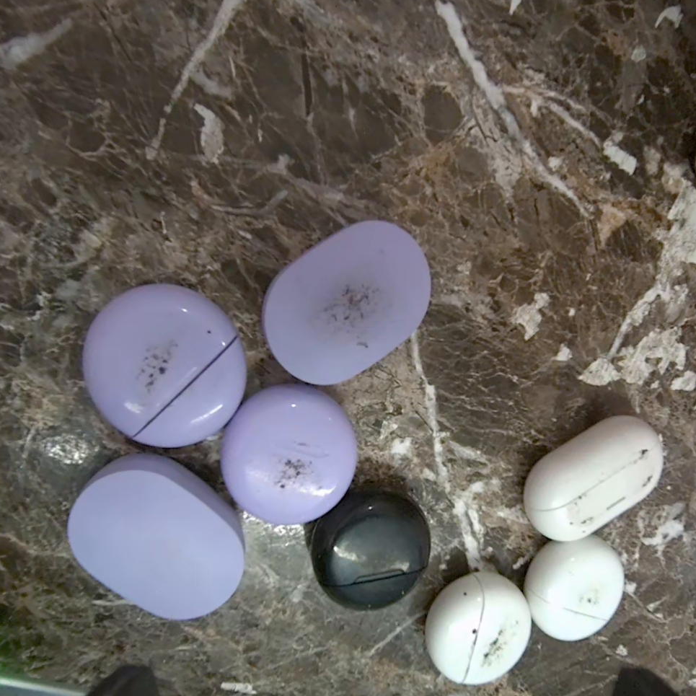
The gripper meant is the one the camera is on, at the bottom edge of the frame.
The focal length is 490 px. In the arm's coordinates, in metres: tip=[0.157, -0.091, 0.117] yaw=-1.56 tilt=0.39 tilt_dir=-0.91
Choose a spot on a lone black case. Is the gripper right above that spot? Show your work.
Lone black case: at (369, 549)
Going straight down, the gripper lands at: (307, 510)
Error right in the image ≈ 0.023 m
Error up in the image ≈ -0.018 m
Image right, in the arm's axes = (cos(yaw), sin(yaw)) = (cos(-1.56), sin(-1.56)) = (0.011, -1.000)
Image up, in the arm's axes = (-sin(yaw), cos(yaw)) = (1.000, 0.011)
Move = error right × image right + error up × image up = 0.023 × (0.011, -1.000) + (-0.018) × (1.000, 0.011) = (-0.018, -0.023) m
New position = tip + move = (0.157, -0.091) + (-0.018, -0.023) = (0.139, -0.114) m
Length of the move = √((-0.018)² + (-0.023)²) = 0.029 m
Lined up (within 0.02 m)? 0.029 ≥ 0.02, so no
